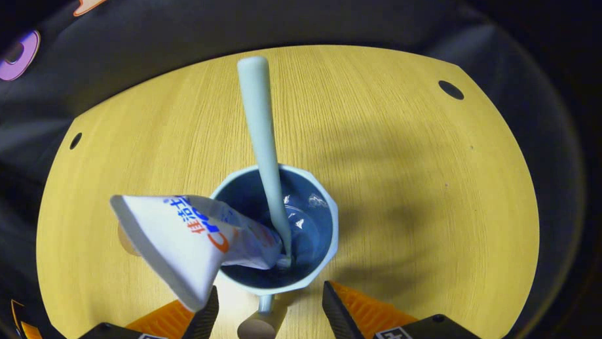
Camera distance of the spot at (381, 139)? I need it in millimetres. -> 244 millimetres.
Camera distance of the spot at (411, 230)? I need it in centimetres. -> 19.1 centimetres.
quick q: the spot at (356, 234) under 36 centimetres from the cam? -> Yep.
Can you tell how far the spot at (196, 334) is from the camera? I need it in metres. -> 0.061 metres.
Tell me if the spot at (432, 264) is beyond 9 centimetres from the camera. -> Yep.
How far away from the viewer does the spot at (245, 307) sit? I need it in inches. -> 6.2 inches.
